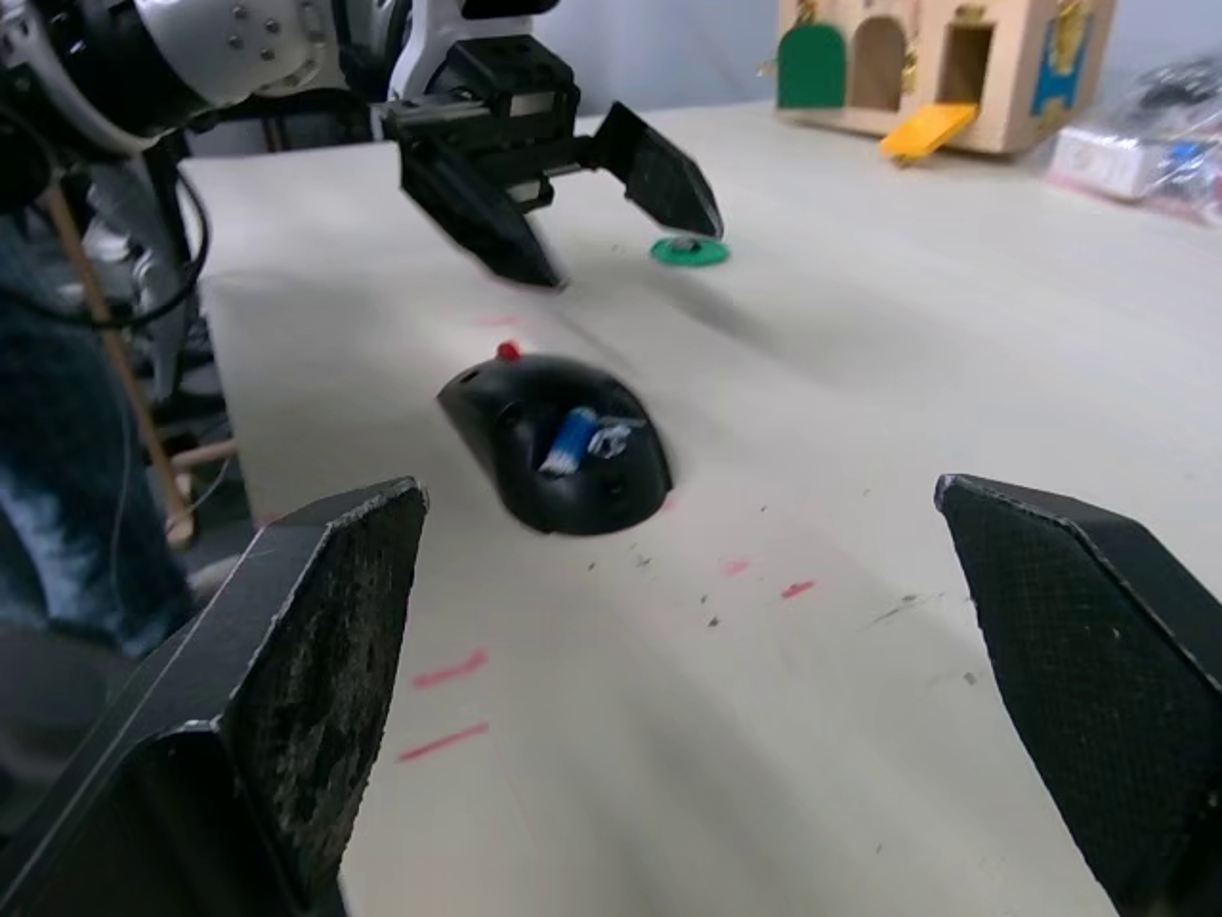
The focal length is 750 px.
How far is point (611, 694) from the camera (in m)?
0.186
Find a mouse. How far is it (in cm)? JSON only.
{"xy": [510, 402], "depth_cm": 26.6}
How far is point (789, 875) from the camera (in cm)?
14.6
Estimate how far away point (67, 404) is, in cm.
86.8
